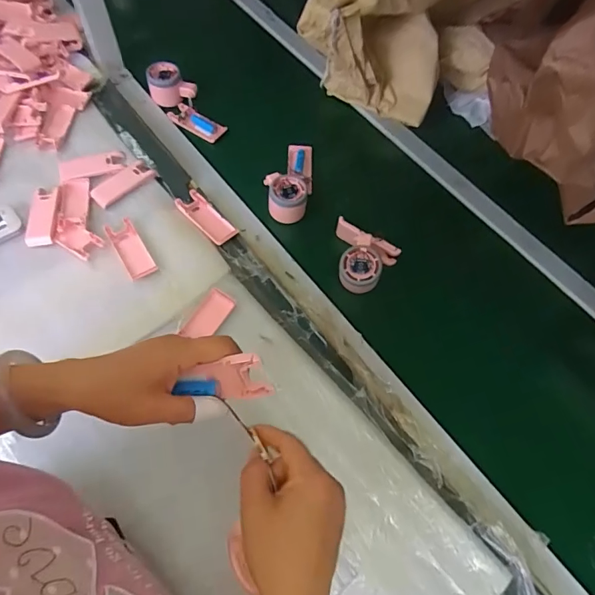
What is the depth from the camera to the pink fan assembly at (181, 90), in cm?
77.0
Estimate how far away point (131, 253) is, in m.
0.613
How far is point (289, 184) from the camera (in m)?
0.675
